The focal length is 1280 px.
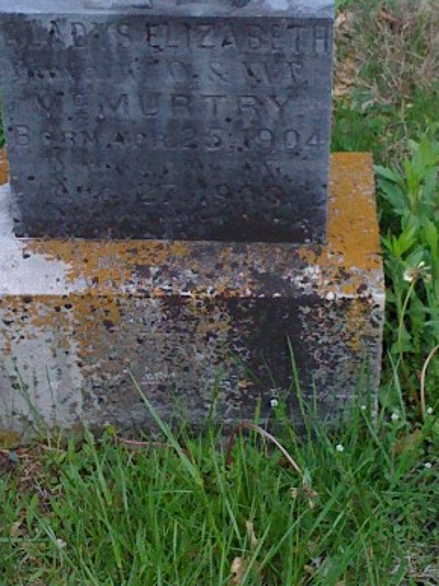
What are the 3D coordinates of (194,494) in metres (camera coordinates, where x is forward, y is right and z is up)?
(2.63, -0.05, -0.40)

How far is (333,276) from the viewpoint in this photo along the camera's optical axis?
2.71 metres

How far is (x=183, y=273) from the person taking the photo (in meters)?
2.74

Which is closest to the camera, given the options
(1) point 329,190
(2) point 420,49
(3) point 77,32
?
(3) point 77,32

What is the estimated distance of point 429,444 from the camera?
2.85 m

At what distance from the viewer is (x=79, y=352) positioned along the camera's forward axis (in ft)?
9.13

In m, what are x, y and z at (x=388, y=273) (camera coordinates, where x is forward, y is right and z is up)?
(2.99, 0.39, 0.05)

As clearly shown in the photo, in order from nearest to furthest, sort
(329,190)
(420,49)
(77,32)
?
(77,32) < (329,190) < (420,49)

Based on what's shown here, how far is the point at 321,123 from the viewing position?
8.57ft

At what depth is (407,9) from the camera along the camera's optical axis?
413cm

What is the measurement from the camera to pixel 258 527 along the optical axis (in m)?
2.62

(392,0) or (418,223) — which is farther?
(392,0)

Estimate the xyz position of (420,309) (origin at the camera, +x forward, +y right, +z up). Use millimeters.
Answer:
(2883, 444, -35)

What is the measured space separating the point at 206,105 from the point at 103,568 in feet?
3.09

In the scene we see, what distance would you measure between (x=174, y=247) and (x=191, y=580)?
714mm

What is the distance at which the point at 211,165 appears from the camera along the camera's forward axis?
106 inches

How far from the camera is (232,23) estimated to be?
2448 millimetres

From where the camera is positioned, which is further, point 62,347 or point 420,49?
point 420,49

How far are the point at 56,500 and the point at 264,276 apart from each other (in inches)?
25.1

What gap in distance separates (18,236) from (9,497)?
562mm

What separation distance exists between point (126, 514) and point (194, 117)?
807mm

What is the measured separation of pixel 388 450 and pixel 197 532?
46 cm
